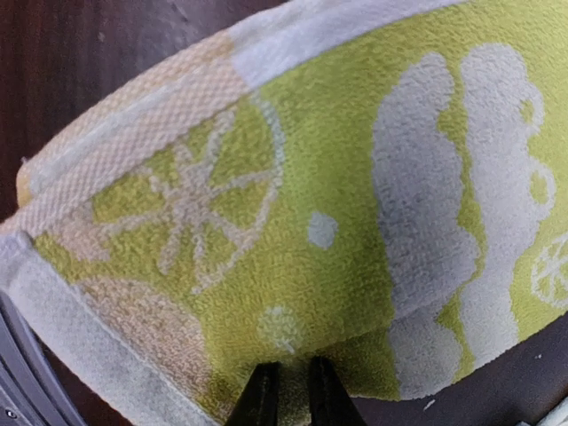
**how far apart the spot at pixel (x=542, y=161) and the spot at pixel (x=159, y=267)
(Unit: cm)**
The distance separating the spot at pixel (x=542, y=161) and the spot at pixel (x=159, y=267) is roughly 12.9 cm.

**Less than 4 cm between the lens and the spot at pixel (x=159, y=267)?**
no

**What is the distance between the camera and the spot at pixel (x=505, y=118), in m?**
The range from the camera to the spot at pixel (x=505, y=118) is 0.073 m.

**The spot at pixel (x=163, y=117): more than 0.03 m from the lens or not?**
yes

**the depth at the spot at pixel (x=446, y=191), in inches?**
The range from the camera to the spot at pixel (x=446, y=191) is 3.1 in.

